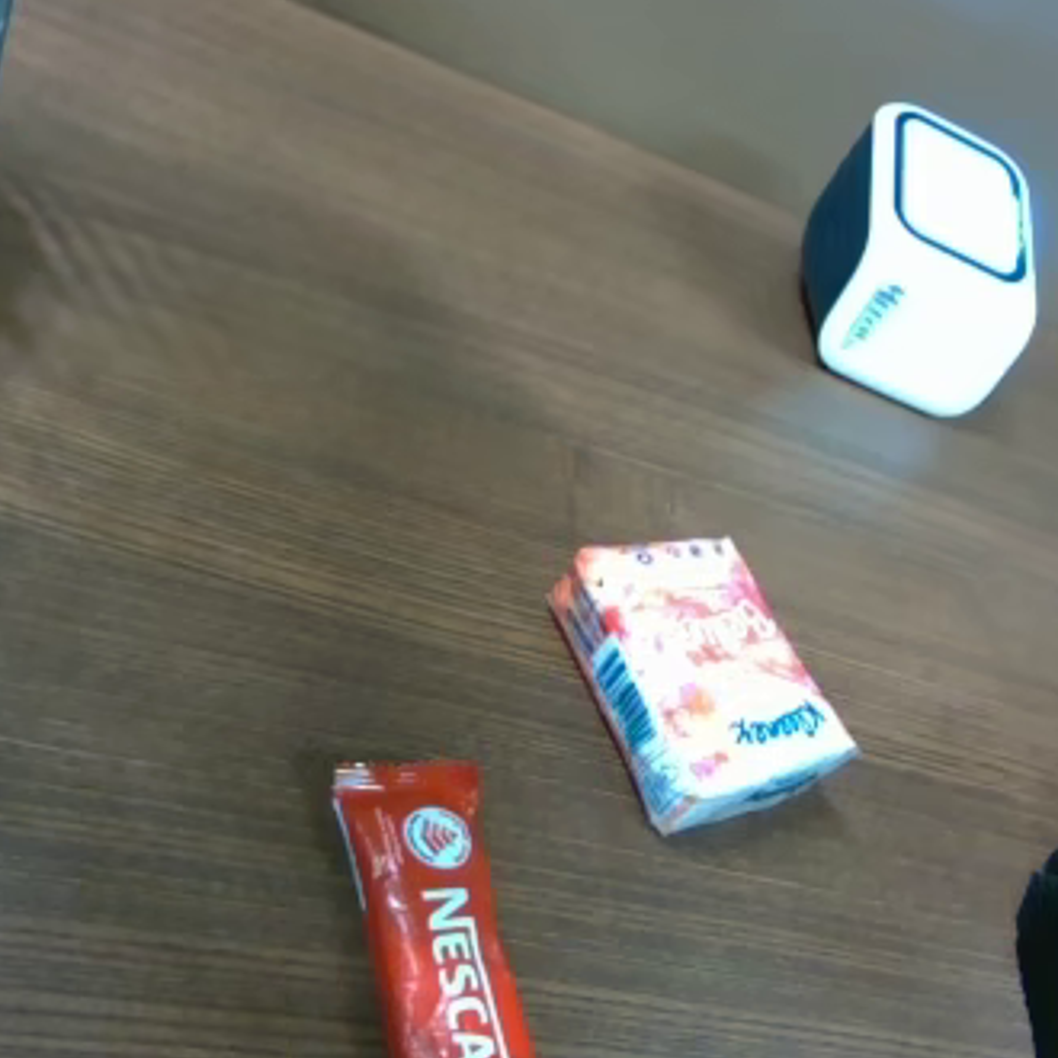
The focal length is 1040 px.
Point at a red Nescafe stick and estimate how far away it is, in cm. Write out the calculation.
Location: (444, 985)
Edges: (373, 956), (495, 930)
Apparent size = √((495 − 373)² + (956 − 930)²) = 125 px
Physical size ≈ 2.5 cm
Distance from the camera = focal length × physical size / apparent size = 1040 × 2.5 / 125 = 20.8 cm
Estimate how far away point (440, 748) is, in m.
0.25
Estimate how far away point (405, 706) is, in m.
0.25
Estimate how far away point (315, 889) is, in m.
0.21
